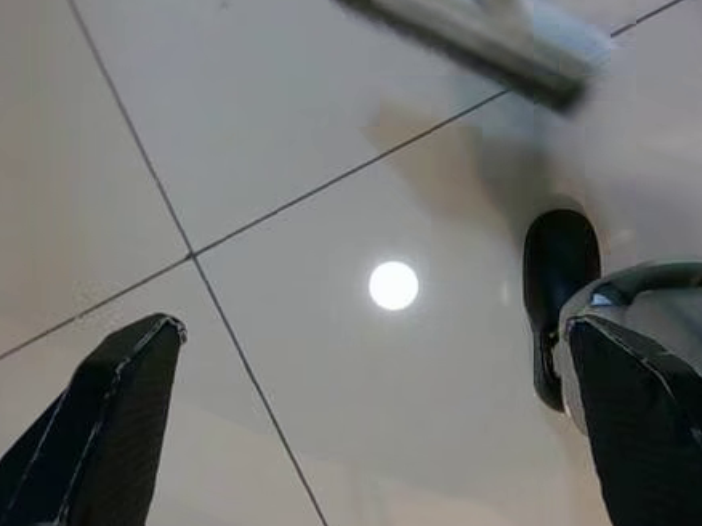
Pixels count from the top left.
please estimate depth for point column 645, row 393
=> 8.8 cm
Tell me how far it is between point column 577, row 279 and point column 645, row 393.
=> 52.5 cm
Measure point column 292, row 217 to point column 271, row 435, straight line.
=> 23.5 cm
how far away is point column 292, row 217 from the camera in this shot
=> 67.5 cm
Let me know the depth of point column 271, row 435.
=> 69.5 cm
